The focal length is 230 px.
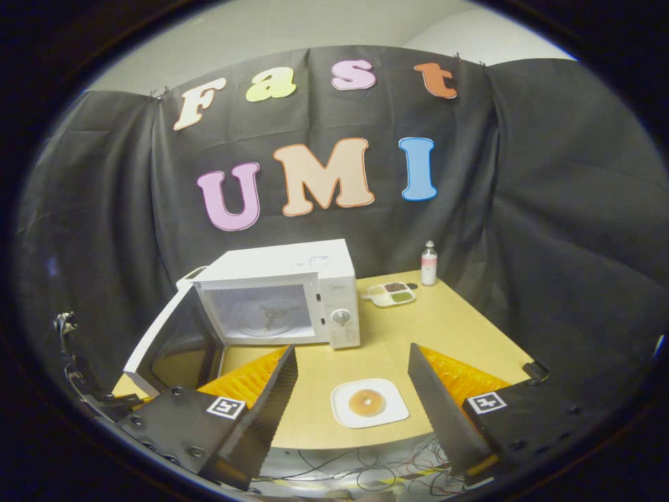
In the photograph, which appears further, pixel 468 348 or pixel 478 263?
pixel 478 263

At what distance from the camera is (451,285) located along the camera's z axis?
1.022 meters

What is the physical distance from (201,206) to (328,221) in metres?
0.588

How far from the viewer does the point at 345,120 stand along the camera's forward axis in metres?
0.743

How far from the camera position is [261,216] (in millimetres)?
871

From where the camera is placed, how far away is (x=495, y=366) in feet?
1.176

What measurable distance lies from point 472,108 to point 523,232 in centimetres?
69.6

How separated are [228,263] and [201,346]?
29.1 centimetres

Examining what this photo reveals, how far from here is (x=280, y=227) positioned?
88.8 cm

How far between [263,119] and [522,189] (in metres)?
1.133

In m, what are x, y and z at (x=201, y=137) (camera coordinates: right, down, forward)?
(-0.615, -0.584, 0.747)

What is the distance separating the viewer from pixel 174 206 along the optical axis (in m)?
0.841

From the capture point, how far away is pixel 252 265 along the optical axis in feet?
1.881

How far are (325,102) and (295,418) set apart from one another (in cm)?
115.1

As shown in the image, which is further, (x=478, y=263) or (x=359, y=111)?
(x=478, y=263)

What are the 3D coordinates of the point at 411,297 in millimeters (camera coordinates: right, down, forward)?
(274, 188, 742)

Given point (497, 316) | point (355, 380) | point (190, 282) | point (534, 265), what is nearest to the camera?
point (355, 380)

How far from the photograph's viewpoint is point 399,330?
0.592 m

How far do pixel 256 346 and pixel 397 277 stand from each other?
0.656 meters

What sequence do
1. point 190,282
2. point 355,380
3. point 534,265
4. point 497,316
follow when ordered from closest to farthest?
1. point 355,380
2. point 190,282
3. point 534,265
4. point 497,316

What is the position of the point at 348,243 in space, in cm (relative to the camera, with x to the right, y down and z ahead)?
(5.9, -3.4, 91.9)

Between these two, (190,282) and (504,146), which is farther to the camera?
(504,146)

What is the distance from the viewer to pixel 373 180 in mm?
826
